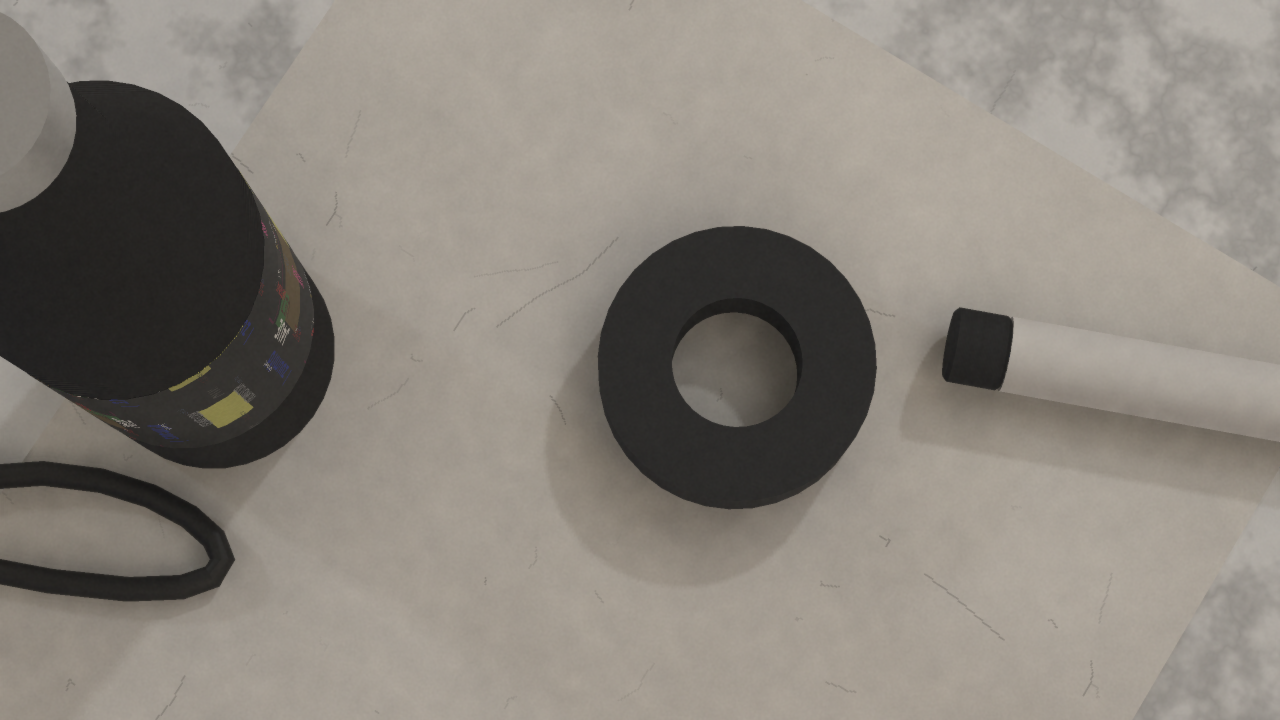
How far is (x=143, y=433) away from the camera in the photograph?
52.1cm

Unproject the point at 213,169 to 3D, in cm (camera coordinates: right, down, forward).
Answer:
(-8.2, -3.6, 44.5)

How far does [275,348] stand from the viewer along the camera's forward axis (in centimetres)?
50.9

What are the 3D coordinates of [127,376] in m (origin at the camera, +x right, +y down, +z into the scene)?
(-0.099, 0.003, 0.448)

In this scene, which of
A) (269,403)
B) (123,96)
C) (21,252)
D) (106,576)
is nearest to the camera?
(21,252)

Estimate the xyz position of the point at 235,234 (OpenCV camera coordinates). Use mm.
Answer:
(-78, -24, 448)

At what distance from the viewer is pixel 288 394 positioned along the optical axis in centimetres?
54.5

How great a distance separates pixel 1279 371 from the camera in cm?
57.1

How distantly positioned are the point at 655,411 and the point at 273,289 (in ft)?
0.38

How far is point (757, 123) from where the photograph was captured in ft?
1.96

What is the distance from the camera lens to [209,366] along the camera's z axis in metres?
0.47

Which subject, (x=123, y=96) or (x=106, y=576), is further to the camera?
(x=106, y=576)

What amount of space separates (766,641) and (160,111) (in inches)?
8.50

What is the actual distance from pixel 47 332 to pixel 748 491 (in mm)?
193

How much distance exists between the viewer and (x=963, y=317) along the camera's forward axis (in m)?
0.57

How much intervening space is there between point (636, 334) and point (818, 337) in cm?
4.5

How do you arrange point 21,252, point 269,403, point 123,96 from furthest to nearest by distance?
point 269,403 → point 123,96 → point 21,252

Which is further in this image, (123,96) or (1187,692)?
(1187,692)

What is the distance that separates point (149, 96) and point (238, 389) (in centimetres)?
8.0

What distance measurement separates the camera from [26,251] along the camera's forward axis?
1.311 feet

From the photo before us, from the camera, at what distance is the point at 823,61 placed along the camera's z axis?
601 mm

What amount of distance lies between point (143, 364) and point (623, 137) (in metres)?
0.19
